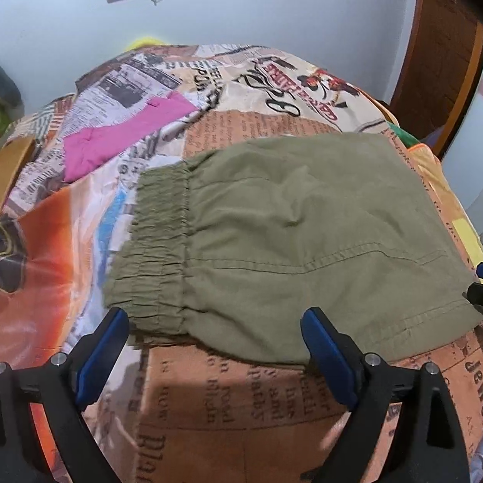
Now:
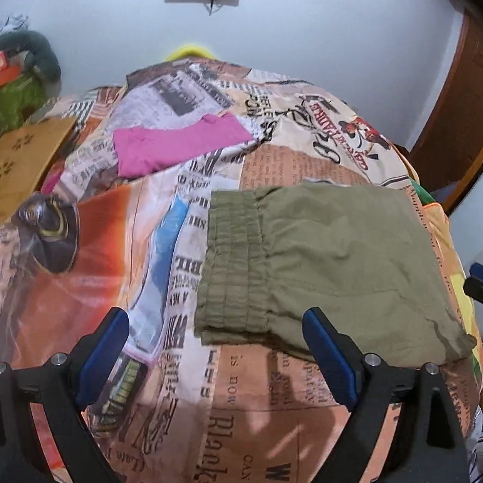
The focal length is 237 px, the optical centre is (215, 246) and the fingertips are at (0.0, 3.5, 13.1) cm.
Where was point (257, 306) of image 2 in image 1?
[168, 302]
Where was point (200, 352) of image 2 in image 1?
[131, 356]
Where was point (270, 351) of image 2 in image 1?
[205, 354]
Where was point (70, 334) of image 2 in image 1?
[28, 350]
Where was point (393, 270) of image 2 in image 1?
[376, 225]
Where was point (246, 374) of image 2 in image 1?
[177, 383]
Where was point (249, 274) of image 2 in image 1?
[166, 259]
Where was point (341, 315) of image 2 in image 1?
[297, 300]
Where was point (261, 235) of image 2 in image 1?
[185, 208]
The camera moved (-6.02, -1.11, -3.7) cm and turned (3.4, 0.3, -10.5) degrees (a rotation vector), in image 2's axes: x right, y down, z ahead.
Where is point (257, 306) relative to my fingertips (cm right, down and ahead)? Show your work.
Match in image 1: (168, 302)
Lens distortion: small
Without the rotation = (168, 302) rotated by (-3.4, -0.3, 10.5) degrees = (155, 307)
Shift in x = 155 − 257 = -102 px
Pixels from centre = 155 − 215 = -60 px
Depth = (focal length × move right − pixels from centre × move ahead) / shift = (237 × (-6.02) − (-60) × (-3.7)) / (-102) = (-1426.74 − 222) / (-102) = -1648.74 / (-102) = 16.2 cm
Right of the camera ≈ 2.9 cm
Down from the camera ≈ 4.3 cm
Offset = (right, down, depth) − fingertips = (2.9, 4.3, 16.2) − (0.0, 3.5, 13.1) = (2.9, 0.8, 3.1) cm
Is that point where the fingertips would close? no
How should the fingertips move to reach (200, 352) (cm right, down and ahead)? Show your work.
Match in image 1: (131, 356)
Lens distortion: too large to triangulate
Depth ≈ 17.2 cm
Right of the camera ≈ -1.2 cm
Down from the camera ≈ 8.3 cm
Offset = (right, down, depth) − fingertips = (-1.2, 8.3, 17.2) − (0.0, 3.5, 13.1) = (-1.2, 4.8, 4.1) cm
Is that point where the fingertips would close? no
